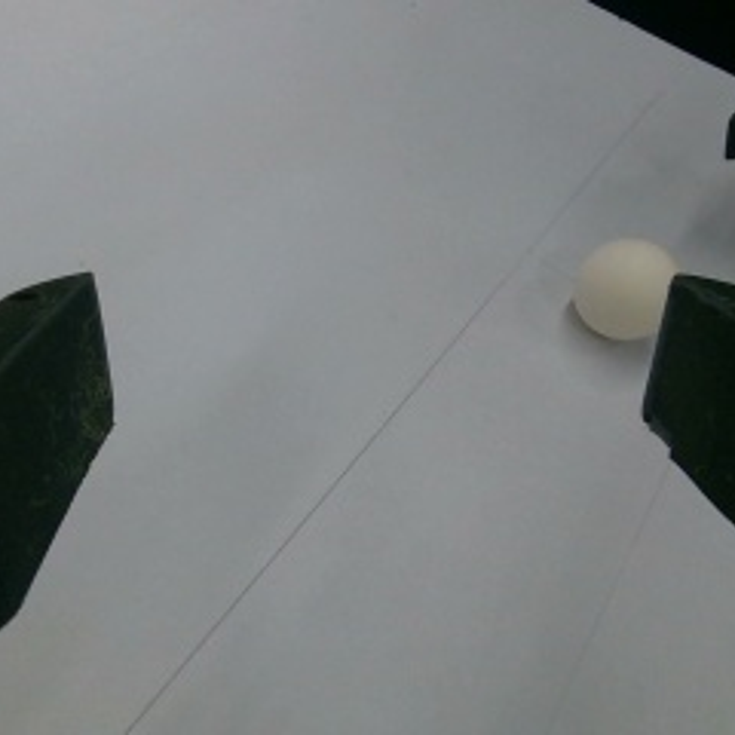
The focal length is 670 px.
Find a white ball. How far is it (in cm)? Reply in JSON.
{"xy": [626, 271], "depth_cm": 25.0}
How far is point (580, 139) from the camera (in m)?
0.356
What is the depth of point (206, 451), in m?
0.216
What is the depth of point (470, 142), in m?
0.336
